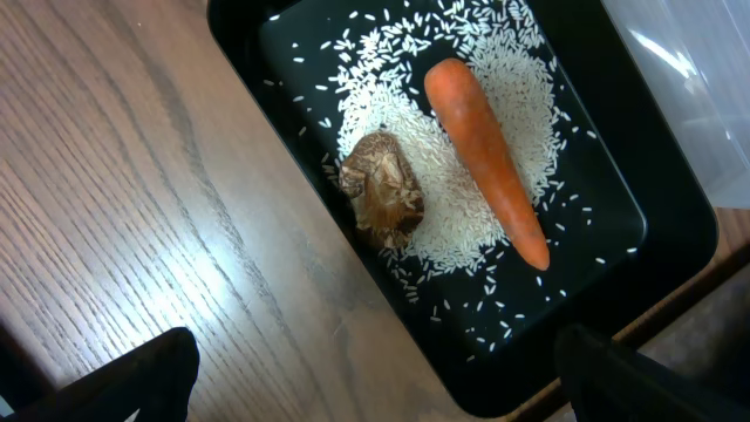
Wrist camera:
between the smooth tapered orange carrot and the shallow black tray which is further from camera
the shallow black tray
What's the grasp width for the smooth tapered orange carrot?
roughly 2.4 centimeters
